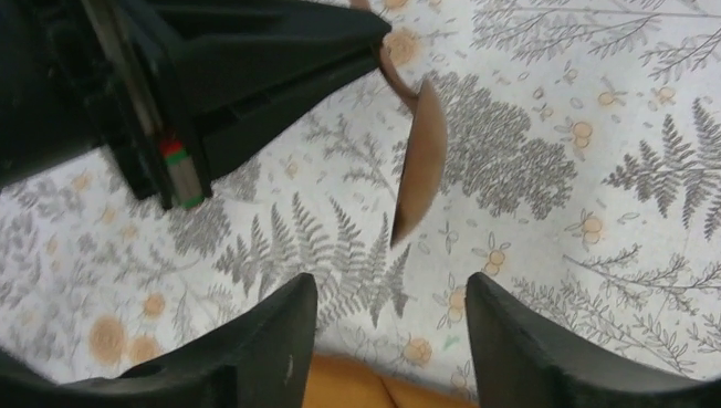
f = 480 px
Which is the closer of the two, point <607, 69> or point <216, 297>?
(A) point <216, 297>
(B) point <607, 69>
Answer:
B
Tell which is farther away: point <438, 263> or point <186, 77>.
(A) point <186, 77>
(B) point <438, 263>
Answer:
B
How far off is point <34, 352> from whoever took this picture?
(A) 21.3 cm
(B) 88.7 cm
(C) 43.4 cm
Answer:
C
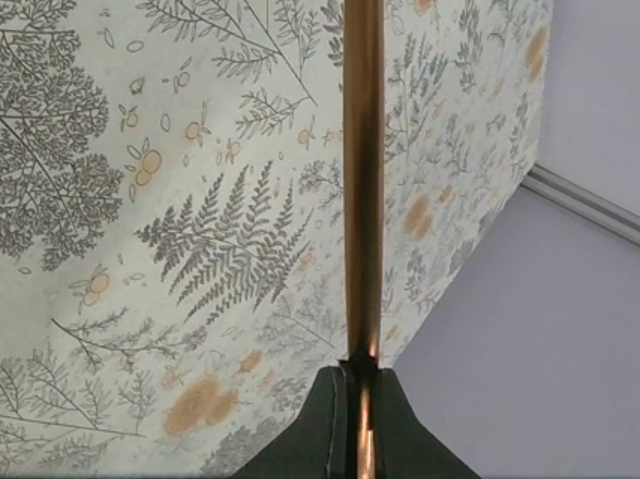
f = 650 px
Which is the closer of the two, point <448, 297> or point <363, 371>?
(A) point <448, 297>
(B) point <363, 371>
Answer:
B
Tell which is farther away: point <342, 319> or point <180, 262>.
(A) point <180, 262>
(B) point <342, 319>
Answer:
B
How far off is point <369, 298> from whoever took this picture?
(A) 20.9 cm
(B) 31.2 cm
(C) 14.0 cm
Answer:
C
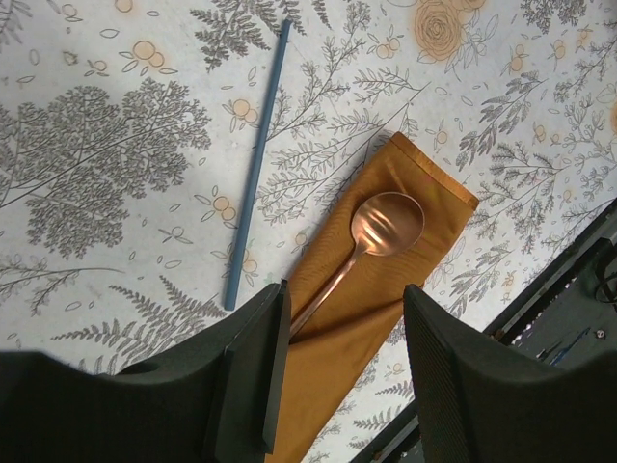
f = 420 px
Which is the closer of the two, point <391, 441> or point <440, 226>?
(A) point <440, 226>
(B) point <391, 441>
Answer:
A
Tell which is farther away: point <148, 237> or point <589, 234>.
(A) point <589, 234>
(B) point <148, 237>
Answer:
A
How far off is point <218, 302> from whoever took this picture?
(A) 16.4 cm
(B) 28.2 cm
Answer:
B
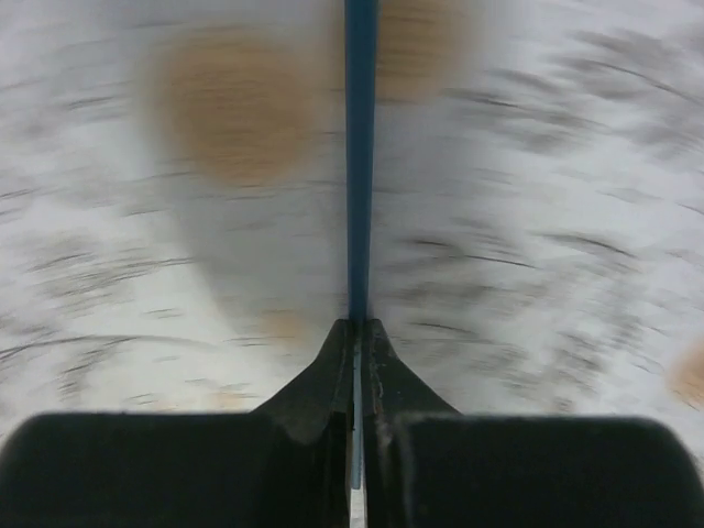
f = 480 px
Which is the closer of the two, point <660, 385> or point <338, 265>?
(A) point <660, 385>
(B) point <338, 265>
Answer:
B
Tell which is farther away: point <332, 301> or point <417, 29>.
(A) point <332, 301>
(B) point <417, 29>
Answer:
A
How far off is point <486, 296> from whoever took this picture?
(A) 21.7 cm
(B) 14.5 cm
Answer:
B
